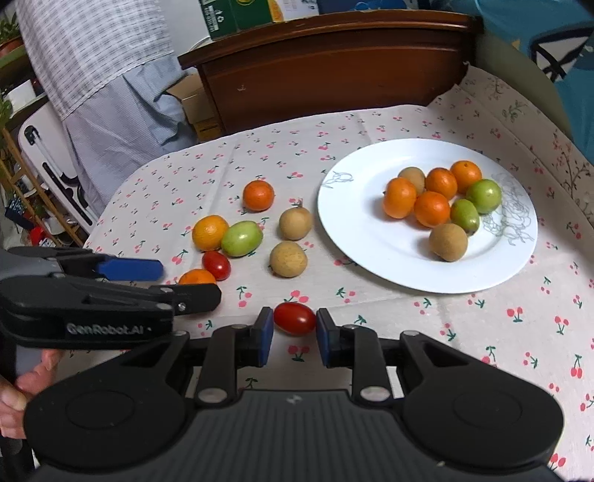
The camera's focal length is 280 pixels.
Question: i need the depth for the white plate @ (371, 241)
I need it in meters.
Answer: Close to 0.20 m.

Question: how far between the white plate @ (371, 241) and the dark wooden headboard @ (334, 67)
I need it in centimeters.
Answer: They're about 32 cm apart.

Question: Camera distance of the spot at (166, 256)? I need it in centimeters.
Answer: It's roughly 26 cm from the lens.

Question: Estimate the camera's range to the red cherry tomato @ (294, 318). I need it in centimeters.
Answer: Roughly 15 cm.

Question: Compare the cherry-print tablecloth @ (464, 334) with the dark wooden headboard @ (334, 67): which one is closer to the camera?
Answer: The cherry-print tablecloth, by the look of it.

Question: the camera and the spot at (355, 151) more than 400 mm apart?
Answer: No.

